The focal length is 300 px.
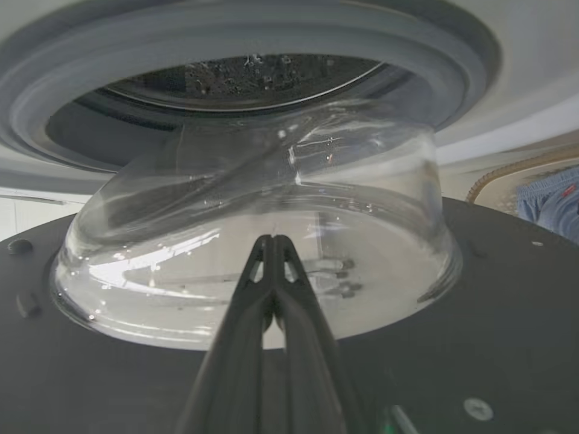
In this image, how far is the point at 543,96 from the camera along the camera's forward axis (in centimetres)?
19.6

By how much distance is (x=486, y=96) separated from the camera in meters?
0.199

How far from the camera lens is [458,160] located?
0.330 m

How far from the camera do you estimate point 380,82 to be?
254 millimetres

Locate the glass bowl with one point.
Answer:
[268,180]

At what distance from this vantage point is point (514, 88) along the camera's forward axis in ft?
0.620

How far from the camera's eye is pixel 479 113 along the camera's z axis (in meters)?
0.226

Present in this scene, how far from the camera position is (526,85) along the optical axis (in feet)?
0.605

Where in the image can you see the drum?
[244,79]

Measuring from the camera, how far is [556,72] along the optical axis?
167 mm
